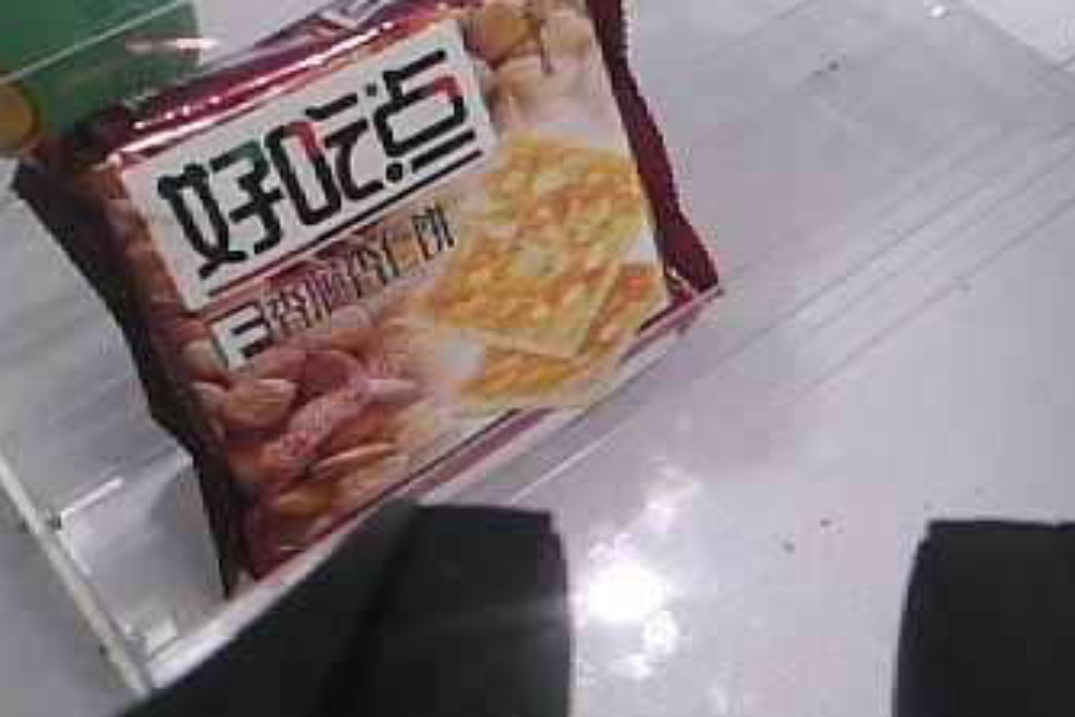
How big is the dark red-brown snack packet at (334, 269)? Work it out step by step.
True size: about 13.6 cm
Opposite edges: (140, 366), (648, 115)
Size in the image = sqrt((648 - 140)^2 + (366 - 115)^2) = 567 px
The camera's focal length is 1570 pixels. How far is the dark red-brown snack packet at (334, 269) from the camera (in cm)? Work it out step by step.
Distance from the camera = focal length * true size / size in the image = 1570 * 13.6 / 567 = 37.7 cm
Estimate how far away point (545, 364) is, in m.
0.403
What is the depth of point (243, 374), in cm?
35.1
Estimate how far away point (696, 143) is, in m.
0.514
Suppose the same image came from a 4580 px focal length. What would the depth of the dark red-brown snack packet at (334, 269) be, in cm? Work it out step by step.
Distance from the camera = focal length * true size / size in the image = 4580 * 13.6 / 567 = 109.9 cm
